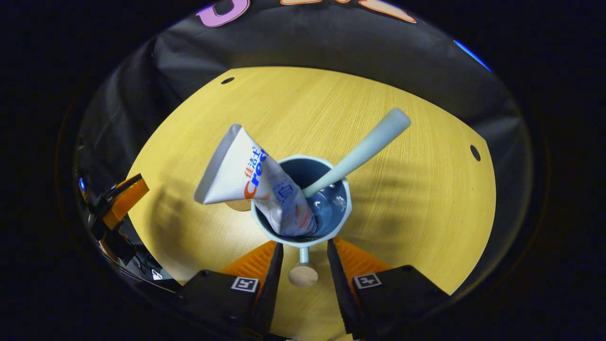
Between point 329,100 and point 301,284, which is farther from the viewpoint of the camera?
point 329,100

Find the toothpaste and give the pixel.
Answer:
(253,187)

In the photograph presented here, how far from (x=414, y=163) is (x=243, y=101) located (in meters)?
0.37

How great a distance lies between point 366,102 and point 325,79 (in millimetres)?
141

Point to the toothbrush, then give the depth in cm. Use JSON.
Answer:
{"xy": [360, 151], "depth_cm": 7.2}

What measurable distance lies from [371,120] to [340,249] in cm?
23.4

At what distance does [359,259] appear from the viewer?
9.0 centimetres

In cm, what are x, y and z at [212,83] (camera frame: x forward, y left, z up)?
(40.2, 34.9, 39.6)

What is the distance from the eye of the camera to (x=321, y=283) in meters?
0.13

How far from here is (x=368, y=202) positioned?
171 millimetres

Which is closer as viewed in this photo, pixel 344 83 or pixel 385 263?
pixel 385 263

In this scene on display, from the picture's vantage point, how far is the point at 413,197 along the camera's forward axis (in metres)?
0.17

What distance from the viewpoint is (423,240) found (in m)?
0.14

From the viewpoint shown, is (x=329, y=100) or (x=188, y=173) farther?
(x=329, y=100)

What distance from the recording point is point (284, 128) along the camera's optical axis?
24.1 centimetres

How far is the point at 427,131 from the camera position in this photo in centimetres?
21.2

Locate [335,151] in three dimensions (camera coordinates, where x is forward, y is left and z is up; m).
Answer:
(0.210, -0.045, 0.037)

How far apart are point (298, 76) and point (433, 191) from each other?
42.7cm

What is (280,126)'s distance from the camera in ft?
0.80
